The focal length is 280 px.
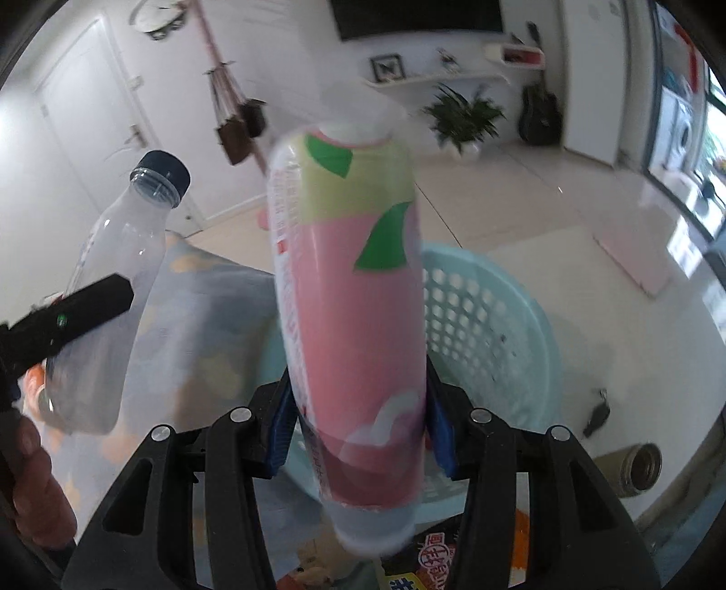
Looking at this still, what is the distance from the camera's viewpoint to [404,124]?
1.565 metres

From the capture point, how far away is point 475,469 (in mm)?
65

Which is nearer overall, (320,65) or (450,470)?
(450,470)

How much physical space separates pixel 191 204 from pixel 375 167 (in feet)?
6.991

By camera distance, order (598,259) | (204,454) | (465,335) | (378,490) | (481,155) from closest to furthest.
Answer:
1. (204,454)
2. (378,490)
3. (465,335)
4. (598,259)
5. (481,155)

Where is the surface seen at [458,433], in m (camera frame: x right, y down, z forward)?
(0.030, 0.043, 0.076)

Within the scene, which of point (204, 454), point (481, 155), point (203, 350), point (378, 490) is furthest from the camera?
point (481, 155)

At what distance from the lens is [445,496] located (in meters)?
0.153

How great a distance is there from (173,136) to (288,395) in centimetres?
196.9

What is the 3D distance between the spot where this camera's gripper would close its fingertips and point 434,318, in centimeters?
25.0

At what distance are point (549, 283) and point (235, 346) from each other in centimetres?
59.5

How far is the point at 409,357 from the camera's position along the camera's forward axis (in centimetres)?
9.0

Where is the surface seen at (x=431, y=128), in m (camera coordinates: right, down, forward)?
(0.459, -1.121, 1.602)

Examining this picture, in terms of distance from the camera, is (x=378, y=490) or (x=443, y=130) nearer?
(x=378, y=490)

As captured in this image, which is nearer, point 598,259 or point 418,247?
point 418,247

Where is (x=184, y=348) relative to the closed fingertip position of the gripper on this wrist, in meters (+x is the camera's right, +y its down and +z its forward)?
(-0.147, 0.007, 0.064)

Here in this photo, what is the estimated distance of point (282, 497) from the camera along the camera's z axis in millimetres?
171

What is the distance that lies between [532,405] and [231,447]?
0.731 ft

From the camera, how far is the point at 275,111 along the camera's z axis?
1.355 meters

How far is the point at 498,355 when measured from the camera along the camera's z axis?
29.5 centimetres

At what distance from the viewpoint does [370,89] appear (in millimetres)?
1355

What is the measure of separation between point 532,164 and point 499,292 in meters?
1.820

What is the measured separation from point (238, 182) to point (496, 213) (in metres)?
1.606

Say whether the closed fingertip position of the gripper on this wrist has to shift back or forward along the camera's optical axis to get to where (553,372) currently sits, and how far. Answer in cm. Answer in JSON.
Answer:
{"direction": "forward", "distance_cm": 5.0}

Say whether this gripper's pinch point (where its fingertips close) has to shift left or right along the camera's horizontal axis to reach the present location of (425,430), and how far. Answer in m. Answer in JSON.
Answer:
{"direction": "right", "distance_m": 0.024}

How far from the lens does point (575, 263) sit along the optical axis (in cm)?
52.2

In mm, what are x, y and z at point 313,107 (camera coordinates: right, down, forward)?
(-298, -1129, 1392)
